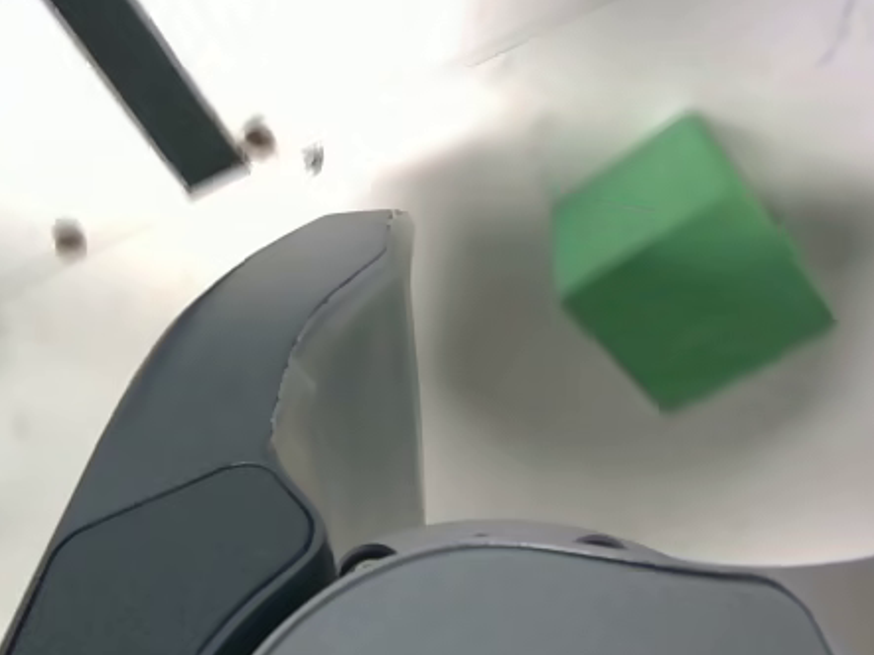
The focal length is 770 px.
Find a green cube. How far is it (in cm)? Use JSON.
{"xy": [681, 277], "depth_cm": 14.7}
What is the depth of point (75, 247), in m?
0.209
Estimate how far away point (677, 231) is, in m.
0.143
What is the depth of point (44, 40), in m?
0.178
